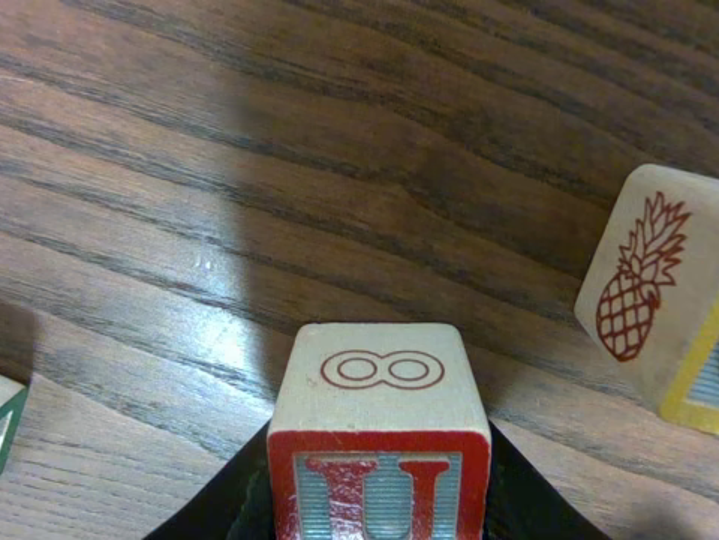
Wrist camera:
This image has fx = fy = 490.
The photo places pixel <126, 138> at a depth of 82 millimeters.
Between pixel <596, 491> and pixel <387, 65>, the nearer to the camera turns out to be pixel <387, 65>.
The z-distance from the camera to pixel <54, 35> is 77 millimeters.
